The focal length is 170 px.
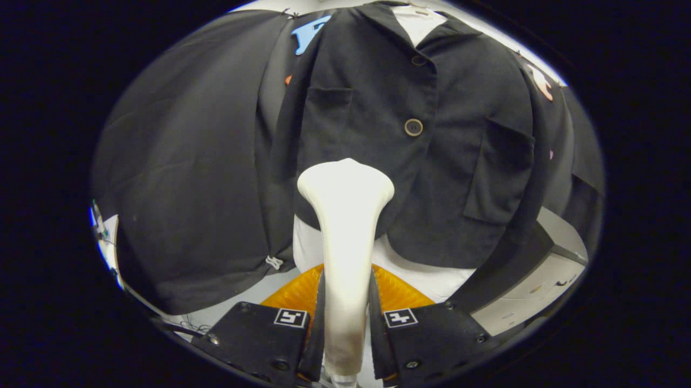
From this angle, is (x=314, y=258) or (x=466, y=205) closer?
(x=466, y=205)

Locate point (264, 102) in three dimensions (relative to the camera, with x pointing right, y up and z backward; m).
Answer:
(-0.425, 0.538, -0.657)

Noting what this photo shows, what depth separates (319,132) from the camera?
0.798 feet

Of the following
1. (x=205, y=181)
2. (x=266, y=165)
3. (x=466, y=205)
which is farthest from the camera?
(x=266, y=165)

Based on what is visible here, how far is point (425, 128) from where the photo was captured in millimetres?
194

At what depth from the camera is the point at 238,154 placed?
2.221 ft

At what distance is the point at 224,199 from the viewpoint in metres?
0.697

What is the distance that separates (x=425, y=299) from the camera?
7.8cm

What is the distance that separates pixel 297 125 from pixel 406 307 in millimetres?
310

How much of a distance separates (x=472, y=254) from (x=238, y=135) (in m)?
0.935

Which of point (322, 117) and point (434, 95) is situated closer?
point (434, 95)

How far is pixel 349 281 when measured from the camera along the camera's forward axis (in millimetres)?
108

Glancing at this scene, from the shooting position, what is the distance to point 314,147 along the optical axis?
0.254 m

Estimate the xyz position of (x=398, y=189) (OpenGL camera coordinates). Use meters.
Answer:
(0.063, 0.010, -0.227)

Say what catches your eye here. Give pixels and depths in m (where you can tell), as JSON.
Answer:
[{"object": "black jacket", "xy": [432, 161], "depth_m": 0.212}, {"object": "white garment steamer", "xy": [345, 226], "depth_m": 0.135}, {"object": "white shirt", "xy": [418, 24]}, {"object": "patch pocket", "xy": [499, 172]}, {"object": "round button", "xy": [413, 127], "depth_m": 0.198}]

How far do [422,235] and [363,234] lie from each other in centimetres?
14.3

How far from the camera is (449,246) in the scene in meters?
0.217

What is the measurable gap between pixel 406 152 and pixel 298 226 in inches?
9.31
